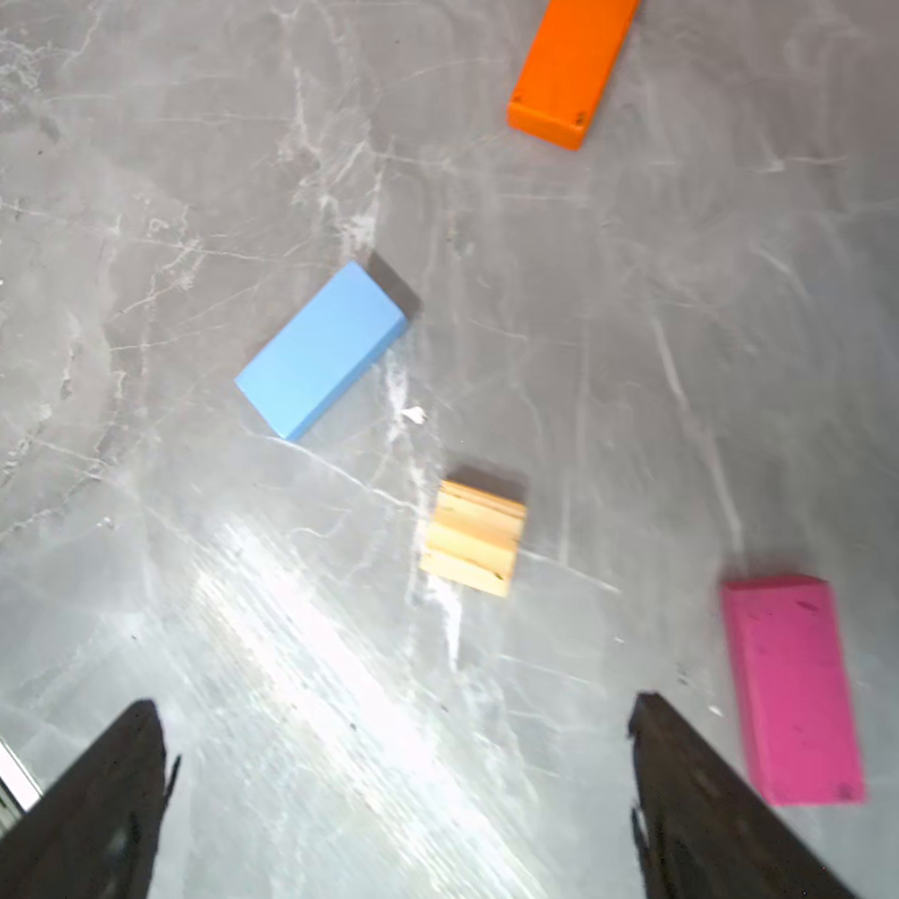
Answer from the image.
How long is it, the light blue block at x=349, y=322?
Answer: 59 millimetres
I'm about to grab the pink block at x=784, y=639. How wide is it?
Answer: 31 millimetres
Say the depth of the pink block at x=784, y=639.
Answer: 185 millimetres
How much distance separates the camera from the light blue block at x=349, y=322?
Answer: 213 millimetres
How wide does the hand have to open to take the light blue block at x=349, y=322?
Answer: 31 millimetres
